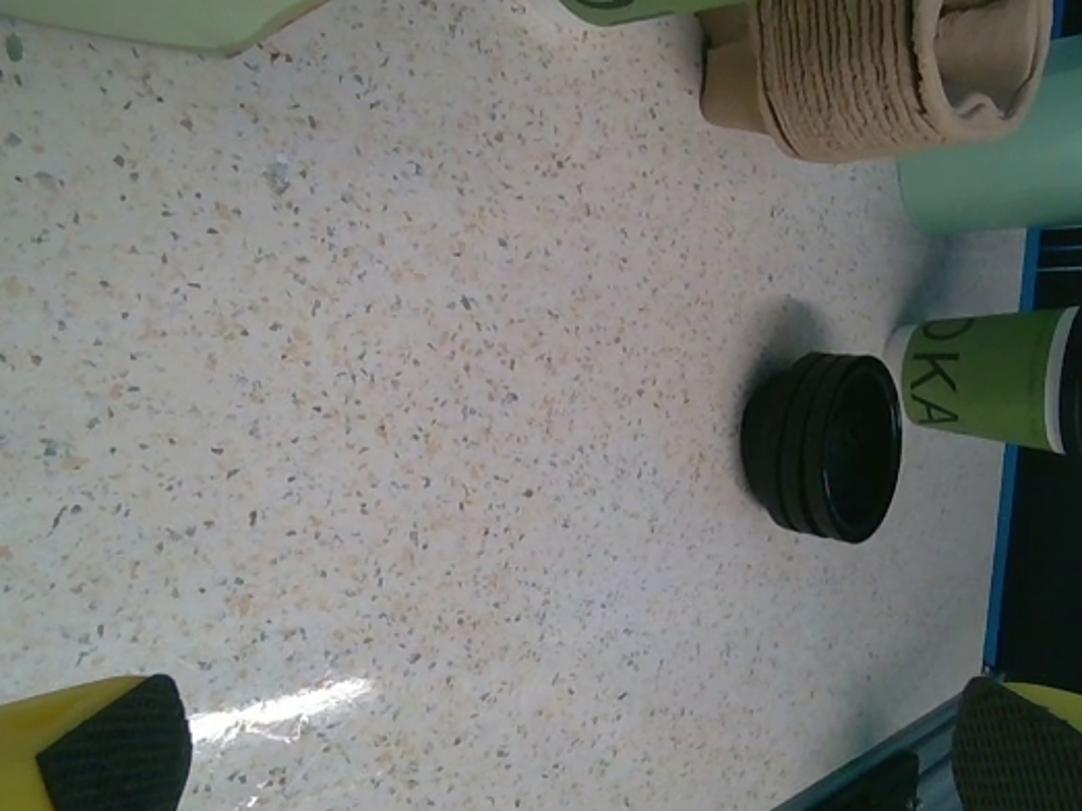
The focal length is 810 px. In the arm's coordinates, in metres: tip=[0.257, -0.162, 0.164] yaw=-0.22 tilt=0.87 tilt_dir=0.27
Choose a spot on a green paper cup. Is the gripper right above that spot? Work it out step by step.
Green paper cup: at (1006, 379)
Where the gripper would land: (127, 518)
Error right in the picture ≈ 0.418 m
Error up in the picture ≈ 0.024 m
Picture right, in the arm's axes = (cos(yaw), sin(yaw)) = (cos(-0.22), sin(-0.22)) = (0.976, -0.218)
Picture up, in the arm's axes = (-sin(yaw), cos(yaw)) = (0.218, 0.976)
Move = error right × picture right + error up × picture up = 0.418 × (0.976, -0.218) + 0.024 × (0.218, 0.976) = (0.413, -0.068) m
Target = tip + move = (0.257, -0.162) + (0.413, -0.068) = (0.670, -0.230) m
Distance to move = √(0.413² + (-0.068)²) = 0.419 m
Lined up (within 0.02 m)? 0.419 ≥ 0.02, so no
